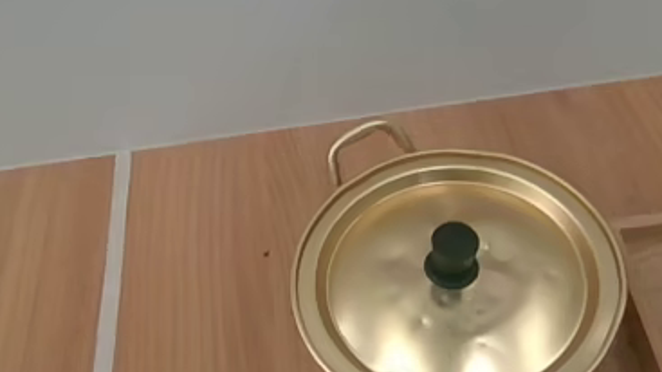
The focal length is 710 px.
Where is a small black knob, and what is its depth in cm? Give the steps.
Location: (451, 266)
Endpoints: (451, 223), (451, 288)
Size in pixels = 288 - 223 = 65 px
Real size ≈ 3.2 cm
Distance from the camera = focal length × real size / size in pixels = 710 × 3.2 / 65 = 35.0 cm
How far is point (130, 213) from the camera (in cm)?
49.3
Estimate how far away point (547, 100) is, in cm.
53.2
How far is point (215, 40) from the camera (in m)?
0.463
